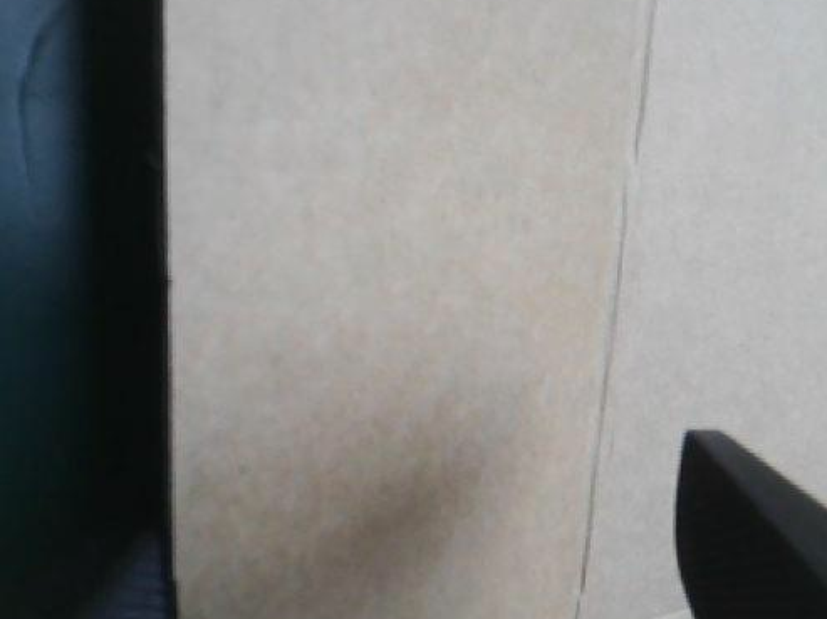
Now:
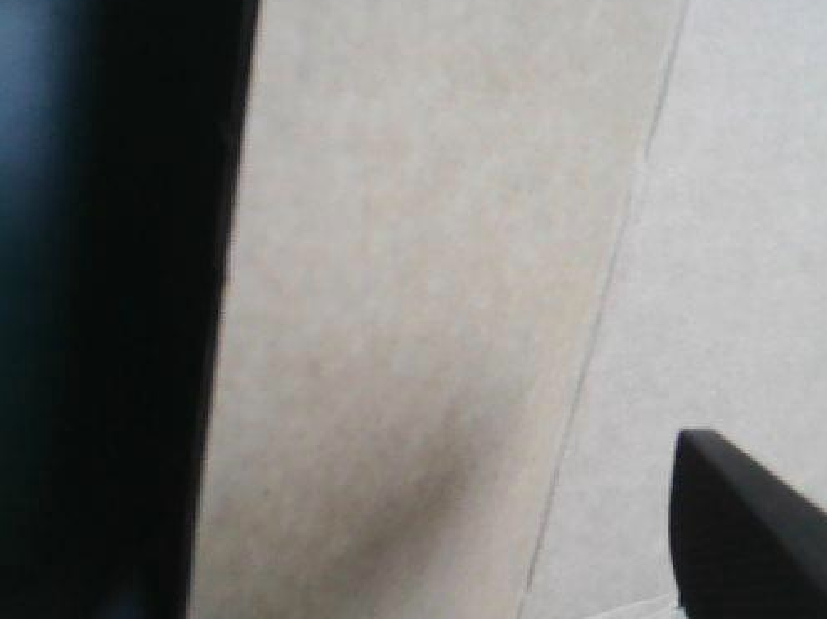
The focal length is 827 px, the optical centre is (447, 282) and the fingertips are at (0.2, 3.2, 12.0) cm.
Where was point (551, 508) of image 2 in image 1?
[594, 508]
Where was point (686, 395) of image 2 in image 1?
[726, 389]
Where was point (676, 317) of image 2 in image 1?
[700, 312]
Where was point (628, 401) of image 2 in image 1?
[661, 399]
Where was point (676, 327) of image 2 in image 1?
[702, 322]
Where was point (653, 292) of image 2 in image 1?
[669, 289]
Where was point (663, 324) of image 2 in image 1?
[687, 320]
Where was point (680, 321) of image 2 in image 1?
[705, 315]
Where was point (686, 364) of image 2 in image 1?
[720, 359]
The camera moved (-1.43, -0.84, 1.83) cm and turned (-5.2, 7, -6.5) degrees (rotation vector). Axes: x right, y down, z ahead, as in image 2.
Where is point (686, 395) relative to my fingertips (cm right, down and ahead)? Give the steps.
In image 1: (726, 389)
Lens distortion: small
Without the rotation = (726, 389) rotated by (5.2, -7, 6.5) degrees = (607, 335)
Disparity in x = 607 - 686 = -79 px
Pixels from centre = 607 - 447 = 160 px
Depth = (focal length * move right - pixels from centre * move ahead) / disparity = (827 * (-1.43) - 160 * 1.83) / (-79) = (-1182.61 - 292.8) / (-79) = -1475.41 / (-79) = 18.7 cm
Right of the camera = (x - centre x) * depth / focal length = (686 - 447) * 18.7 / 827 = 5.4 cm
Down from the camera = (y - centre y) * depth / focal length = (395 - 282) * 18.7 / 827 = 2.6 cm
Offset = (right, down, depth) - fingertips = (5.4, 2.6, 18.7) - (0.2, 3.2, 12.0) = (5.2, -0.6, 6.7) cm
Between the fingers? no
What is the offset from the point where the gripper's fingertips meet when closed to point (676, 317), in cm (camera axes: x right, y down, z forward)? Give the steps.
In image 1: (700, 312)
Lens distortion: small
Without the rotation = (700, 312) rotated by (5.2, -7, 6.5) degrees = (592, 259)
Disparity in x = 592 - 676 = -84 px
Pixels from centre = 592 - 447 = 145 px
Depth = (focal length * move right - pixels from centre * move ahead) / disparity = (827 * (-1.43) - 145 * 1.83) / (-84) = (-1182.61 - 265.35) / (-84) = -1447.96 / (-84) = 17.2 cm
Right of the camera = (x - centre x) * depth / focal length = (676 - 447) * 17.2 / 827 = 4.8 cm
Down from the camera = (y - centre y) * depth / focal length = (317 - 282) * 17.2 / 827 = 0.7 cm
Offset = (right, down, depth) - fingertips = (4.8, 0.7, 17.2) - (0.2, 3.2, 12.0) = (4.6, -2.5, 5.2) cm
Between the fingers? no
